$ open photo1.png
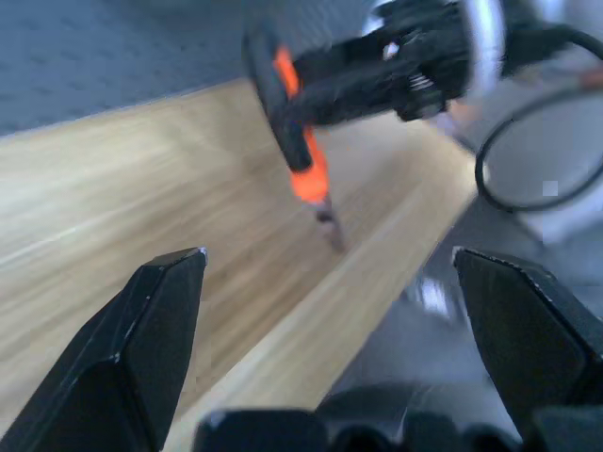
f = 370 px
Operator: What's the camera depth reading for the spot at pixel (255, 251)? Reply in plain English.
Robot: The spot at pixel (255, 251) sits about 11.0 inches away.
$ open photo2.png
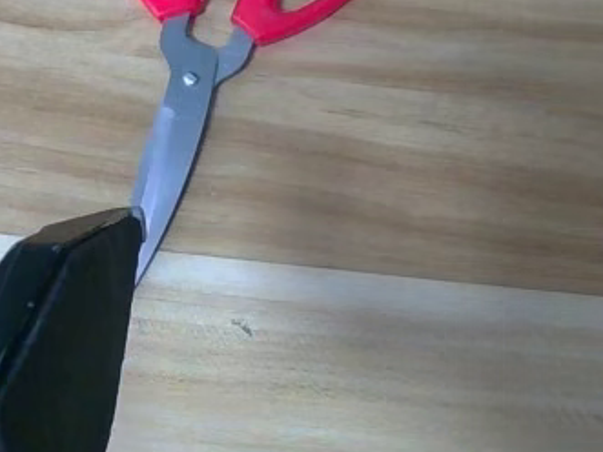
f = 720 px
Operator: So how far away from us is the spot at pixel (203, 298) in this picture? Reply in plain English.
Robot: Maybe 7.1 inches.
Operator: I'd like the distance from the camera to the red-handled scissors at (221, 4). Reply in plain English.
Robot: The camera is 8.1 inches from the red-handled scissors at (221, 4).
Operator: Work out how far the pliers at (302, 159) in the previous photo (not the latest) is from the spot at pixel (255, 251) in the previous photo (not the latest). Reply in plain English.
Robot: Approximately 4.0 inches.
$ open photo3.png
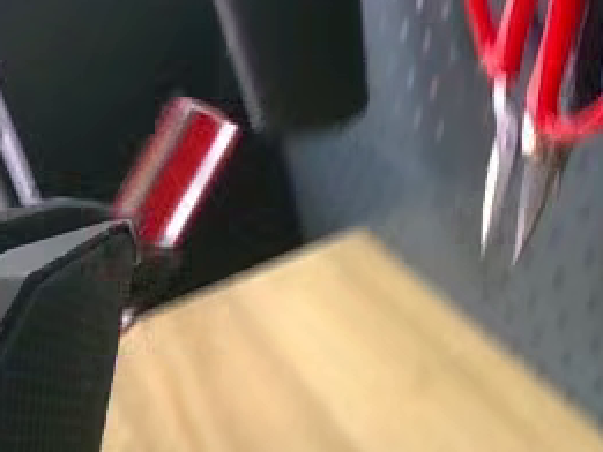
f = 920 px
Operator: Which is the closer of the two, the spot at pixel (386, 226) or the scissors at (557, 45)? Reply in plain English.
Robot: Closer: the scissors at (557, 45)
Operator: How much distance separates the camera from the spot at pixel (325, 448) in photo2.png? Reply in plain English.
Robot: Approximately 6.9 inches.
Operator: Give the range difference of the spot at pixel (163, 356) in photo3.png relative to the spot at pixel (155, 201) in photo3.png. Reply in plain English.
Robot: About 12.2 inches further away.
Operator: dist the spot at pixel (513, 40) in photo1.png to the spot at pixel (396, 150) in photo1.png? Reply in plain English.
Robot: Approximately 10.8 inches.
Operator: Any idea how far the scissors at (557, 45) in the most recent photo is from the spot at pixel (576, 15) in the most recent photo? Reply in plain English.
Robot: About 0.5 inches.
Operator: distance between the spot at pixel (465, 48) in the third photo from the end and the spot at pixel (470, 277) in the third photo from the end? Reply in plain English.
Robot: Estimated: 4.8 inches.
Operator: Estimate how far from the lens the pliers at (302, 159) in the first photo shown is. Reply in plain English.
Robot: 7.9 inches, roughly.
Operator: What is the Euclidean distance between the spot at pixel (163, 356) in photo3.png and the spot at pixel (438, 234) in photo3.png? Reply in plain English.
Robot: 7.6 inches or so.
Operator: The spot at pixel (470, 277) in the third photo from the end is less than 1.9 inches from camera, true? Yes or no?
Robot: no
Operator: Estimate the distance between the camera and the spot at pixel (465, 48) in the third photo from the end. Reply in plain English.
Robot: About 6.6 inches from the camera.
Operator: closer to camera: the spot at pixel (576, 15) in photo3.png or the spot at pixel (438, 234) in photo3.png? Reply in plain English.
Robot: I'd say the spot at pixel (576, 15) in photo3.png.
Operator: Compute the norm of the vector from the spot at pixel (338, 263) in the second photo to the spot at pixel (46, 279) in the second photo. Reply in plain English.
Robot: My estimate is 4.7 inches.
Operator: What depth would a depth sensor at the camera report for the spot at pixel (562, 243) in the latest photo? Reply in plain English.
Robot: The spot at pixel (562, 243) in the latest photo sits about 16.2 inches away.
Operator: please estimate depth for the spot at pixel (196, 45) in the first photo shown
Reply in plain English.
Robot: Somewhere near 13.3 inches.
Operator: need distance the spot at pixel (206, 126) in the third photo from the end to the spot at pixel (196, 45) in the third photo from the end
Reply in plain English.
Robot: 3.0 inches
